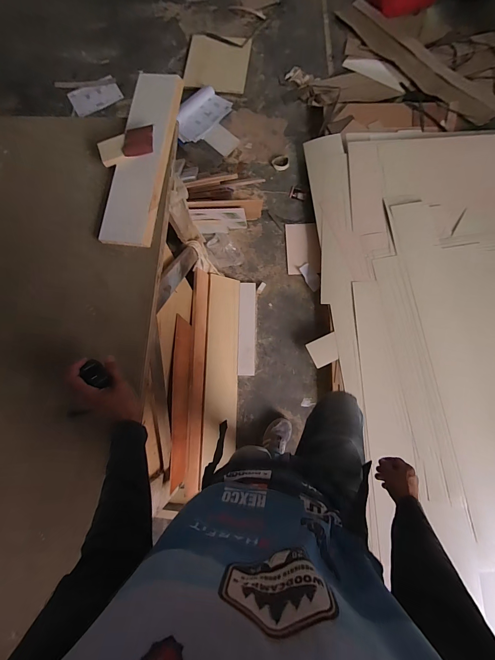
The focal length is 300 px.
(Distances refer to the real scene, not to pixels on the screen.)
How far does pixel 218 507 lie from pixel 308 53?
227.7 cm

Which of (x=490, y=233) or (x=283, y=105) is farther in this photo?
(x=283, y=105)

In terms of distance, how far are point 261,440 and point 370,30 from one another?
232.2 cm

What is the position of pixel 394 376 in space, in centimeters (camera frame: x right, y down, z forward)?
(62.9, 19.9, 127.1)

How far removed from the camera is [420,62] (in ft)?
5.361

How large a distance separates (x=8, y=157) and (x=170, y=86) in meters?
0.452

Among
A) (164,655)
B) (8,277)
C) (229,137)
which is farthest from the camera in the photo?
(229,137)

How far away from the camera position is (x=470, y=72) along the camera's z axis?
1670 millimetres

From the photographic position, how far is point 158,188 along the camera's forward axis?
0.718 metres

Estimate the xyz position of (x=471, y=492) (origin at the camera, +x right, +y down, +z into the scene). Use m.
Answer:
(0.854, 0.621, 1.139)

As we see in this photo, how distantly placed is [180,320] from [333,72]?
168.5 centimetres

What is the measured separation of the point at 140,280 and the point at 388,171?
4.567ft

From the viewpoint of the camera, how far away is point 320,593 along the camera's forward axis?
0.270 m

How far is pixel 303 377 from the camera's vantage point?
137.2 centimetres

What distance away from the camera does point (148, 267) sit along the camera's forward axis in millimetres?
675

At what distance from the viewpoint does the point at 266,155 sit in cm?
160.0

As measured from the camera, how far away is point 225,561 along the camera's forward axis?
321 millimetres

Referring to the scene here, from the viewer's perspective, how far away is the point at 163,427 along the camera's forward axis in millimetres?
900

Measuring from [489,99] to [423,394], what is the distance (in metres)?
1.634

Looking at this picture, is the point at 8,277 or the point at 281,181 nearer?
the point at 8,277

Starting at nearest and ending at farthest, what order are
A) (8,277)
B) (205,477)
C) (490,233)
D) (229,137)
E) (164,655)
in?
(164,655) → (205,477) → (8,277) → (490,233) → (229,137)

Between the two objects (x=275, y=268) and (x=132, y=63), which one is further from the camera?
(x=132, y=63)

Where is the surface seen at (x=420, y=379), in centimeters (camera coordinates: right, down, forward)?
(72.6, 20.7, 125.3)
